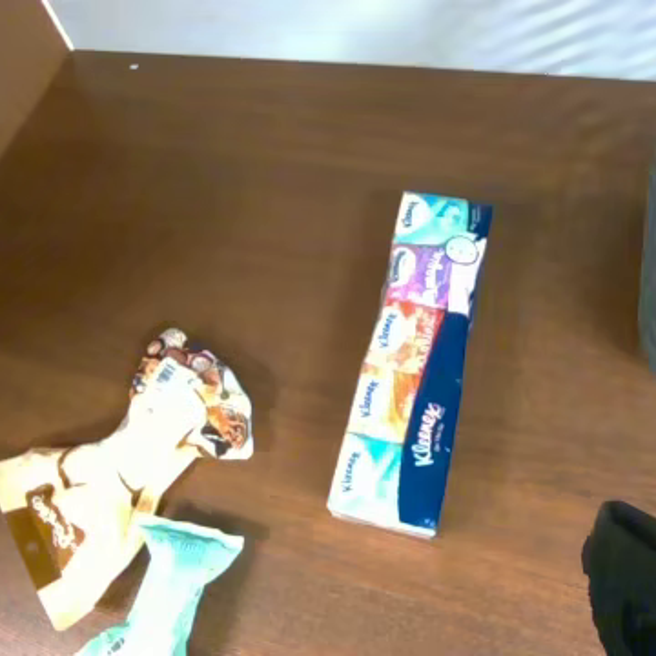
- To move the pale teal packet @ 172,584 farther from the frame's centre, would a right or left pan of the camera help?
- Right.
- Which is nearer the left edge of the frame, the tissue pack or the pale teal packet @ 172,584?
- The pale teal packet.
- If someone wants to set a spoon beside the tissue pack on the side opposite the gripper, which side, left or right, in the camera's view should they use?
- Right.
